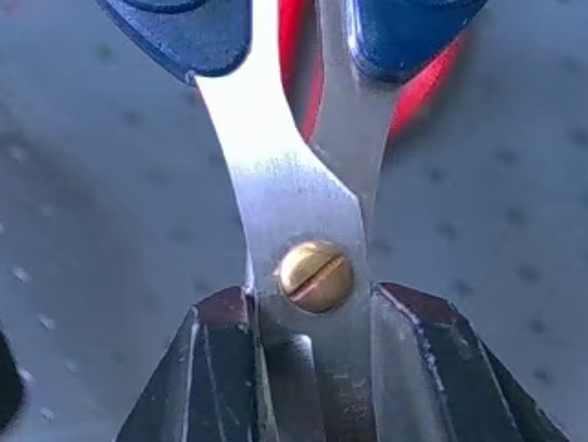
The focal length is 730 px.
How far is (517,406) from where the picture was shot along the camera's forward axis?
2.97 inches

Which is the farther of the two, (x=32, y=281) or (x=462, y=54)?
(x=32, y=281)

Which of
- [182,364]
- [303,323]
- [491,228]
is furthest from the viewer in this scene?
[491,228]

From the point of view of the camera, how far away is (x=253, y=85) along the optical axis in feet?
0.316

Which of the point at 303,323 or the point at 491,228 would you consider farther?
the point at 491,228

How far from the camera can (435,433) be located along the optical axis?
0.072 meters

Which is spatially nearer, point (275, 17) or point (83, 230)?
point (275, 17)

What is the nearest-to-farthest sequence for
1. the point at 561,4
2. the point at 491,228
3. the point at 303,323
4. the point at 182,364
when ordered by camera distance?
the point at 182,364 < the point at 303,323 < the point at 561,4 < the point at 491,228

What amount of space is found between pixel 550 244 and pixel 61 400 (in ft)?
0.703

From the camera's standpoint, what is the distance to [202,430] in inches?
2.68

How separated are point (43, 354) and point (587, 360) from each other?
0.221m

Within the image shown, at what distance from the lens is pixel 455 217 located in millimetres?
258

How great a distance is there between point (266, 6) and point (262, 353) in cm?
4.7

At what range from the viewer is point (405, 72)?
9.8cm

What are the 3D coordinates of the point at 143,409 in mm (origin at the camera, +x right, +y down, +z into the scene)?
(-16, 20, 74)

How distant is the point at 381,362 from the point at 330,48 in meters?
0.043

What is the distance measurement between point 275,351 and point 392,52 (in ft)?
0.141

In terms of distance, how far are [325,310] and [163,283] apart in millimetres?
189

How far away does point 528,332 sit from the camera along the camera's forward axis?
278 millimetres

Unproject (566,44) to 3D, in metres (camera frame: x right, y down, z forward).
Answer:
(0.084, -0.054, 0.229)

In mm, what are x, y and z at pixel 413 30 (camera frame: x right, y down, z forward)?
(15, -25, 96)

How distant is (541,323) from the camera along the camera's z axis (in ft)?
0.906

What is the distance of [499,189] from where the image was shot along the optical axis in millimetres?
253
